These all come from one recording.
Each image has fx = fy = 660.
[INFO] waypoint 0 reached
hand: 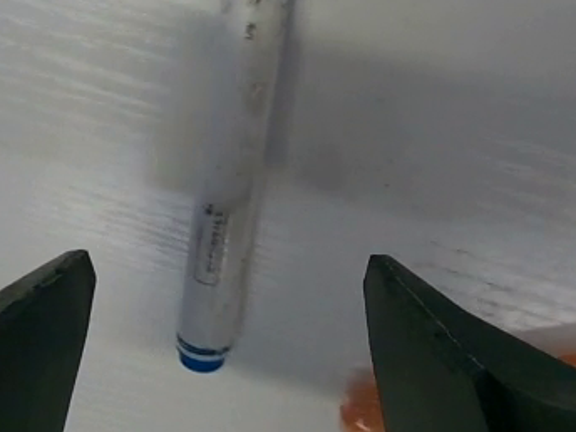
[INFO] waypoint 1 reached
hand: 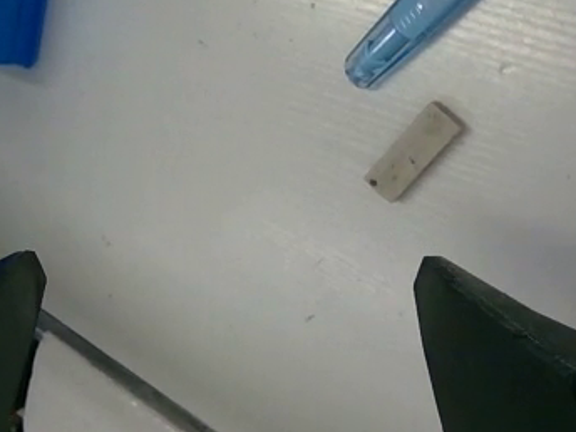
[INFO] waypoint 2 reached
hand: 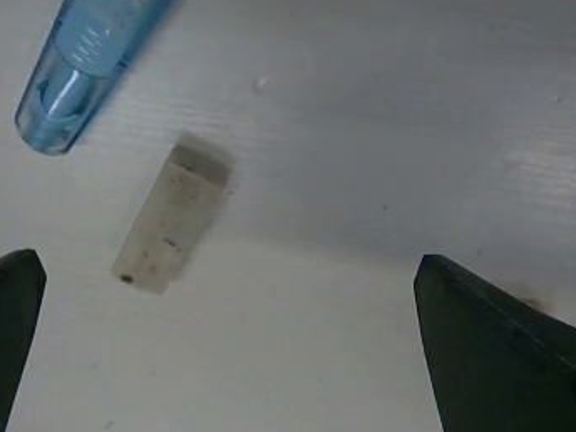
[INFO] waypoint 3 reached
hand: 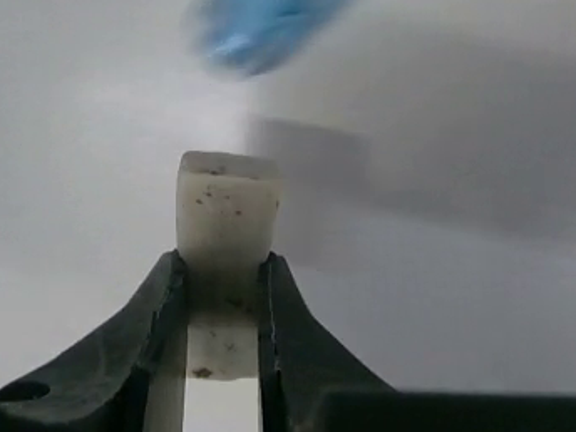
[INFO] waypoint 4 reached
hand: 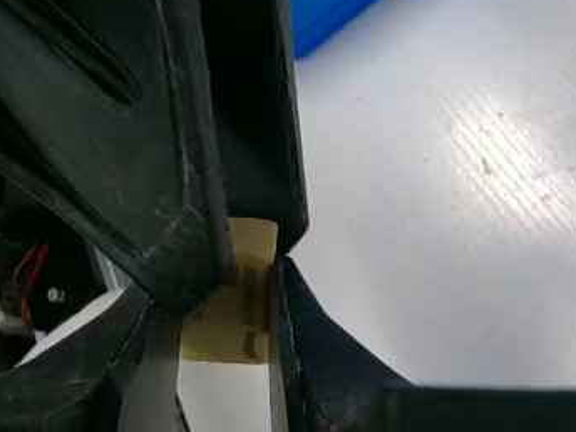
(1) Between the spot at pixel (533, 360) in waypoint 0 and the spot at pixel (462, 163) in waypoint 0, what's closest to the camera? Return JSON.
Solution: {"answer": "spot at pixel (533, 360) in waypoint 0"}
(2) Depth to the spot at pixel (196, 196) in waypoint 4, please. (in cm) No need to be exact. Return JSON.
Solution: {"answer_cm": 11}
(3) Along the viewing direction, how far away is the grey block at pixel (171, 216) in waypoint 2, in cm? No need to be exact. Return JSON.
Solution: {"answer_cm": 22}
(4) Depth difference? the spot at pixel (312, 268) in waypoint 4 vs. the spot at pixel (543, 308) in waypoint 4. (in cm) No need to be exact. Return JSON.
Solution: {"answer_cm": 7}
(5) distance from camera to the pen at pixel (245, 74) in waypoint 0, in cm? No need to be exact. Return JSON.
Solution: {"answer_cm": 15}
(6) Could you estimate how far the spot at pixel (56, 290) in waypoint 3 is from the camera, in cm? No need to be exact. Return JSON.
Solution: {"answer_cm": 20}
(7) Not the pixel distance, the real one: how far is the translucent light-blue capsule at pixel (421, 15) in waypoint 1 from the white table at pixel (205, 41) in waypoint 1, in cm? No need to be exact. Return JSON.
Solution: {"answer_cm": 14}
